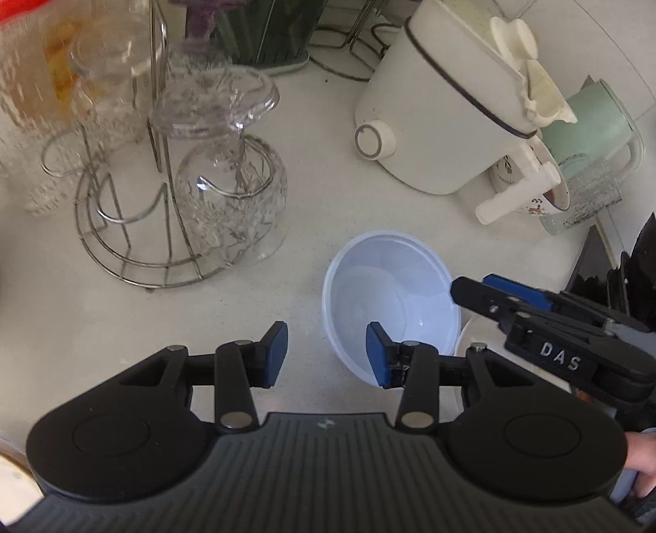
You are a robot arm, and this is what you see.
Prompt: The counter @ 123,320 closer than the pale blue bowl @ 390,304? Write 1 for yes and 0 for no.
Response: 1

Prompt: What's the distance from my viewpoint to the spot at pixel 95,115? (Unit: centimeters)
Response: 14.1

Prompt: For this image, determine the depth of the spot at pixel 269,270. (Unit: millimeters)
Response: 238

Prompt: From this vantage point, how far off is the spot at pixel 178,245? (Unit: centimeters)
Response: 21.5

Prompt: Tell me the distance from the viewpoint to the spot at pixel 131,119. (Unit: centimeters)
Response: 16.7

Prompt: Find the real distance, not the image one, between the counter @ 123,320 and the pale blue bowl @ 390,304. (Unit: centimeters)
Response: 21.9

